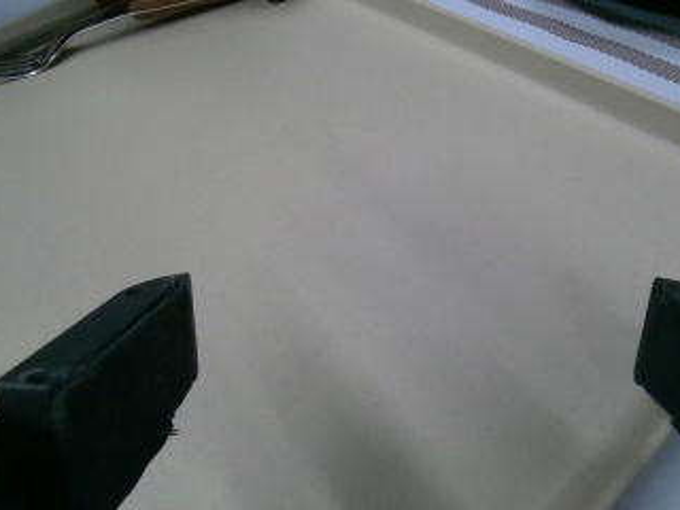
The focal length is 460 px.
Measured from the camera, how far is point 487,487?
0.113 meters

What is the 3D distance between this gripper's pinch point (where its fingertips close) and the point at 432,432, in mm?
44

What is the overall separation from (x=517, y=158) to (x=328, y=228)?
0.076 metres

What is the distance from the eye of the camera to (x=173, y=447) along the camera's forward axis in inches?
5.26

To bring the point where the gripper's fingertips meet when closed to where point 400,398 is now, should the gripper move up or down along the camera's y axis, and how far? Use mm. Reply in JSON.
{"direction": "down", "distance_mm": 34}

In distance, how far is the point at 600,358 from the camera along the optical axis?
12.4 cm

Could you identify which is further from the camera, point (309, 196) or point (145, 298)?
point (309, 196)

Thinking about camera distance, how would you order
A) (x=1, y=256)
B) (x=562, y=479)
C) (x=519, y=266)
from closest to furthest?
(x=562, y=479)
(x=519, y=266)
(x=1, y=256)

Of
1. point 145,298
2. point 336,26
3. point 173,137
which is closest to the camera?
point 145,298

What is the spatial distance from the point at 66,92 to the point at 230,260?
0.164 meters

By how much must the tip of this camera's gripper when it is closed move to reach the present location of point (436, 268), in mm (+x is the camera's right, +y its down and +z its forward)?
(16, -2, 39)

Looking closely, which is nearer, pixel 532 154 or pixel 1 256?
pixel 532 154

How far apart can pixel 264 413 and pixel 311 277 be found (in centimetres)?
4.6

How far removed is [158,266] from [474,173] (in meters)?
0.121

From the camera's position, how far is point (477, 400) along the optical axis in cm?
12.5

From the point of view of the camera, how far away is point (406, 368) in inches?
5.26

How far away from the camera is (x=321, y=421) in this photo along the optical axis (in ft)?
0.427

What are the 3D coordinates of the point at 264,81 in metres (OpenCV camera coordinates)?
(-0.036, -0.084, 0.227)

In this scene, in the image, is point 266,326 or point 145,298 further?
point 266,326

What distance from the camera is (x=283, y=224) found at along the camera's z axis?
6.79 inches

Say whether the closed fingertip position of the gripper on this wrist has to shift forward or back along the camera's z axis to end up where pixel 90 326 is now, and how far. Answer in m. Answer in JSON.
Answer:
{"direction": "back", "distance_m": 0.044}

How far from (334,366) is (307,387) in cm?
1.0

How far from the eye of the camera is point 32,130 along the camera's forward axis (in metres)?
0.239

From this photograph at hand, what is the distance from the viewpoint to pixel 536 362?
12.7 cm

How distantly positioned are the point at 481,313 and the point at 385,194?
0.192 ft

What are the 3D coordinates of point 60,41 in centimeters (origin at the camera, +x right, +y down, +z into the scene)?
(-16.9, -13.0, 28.9)

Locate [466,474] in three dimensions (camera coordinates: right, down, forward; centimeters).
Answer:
(3.2, 5.6, 11.6)
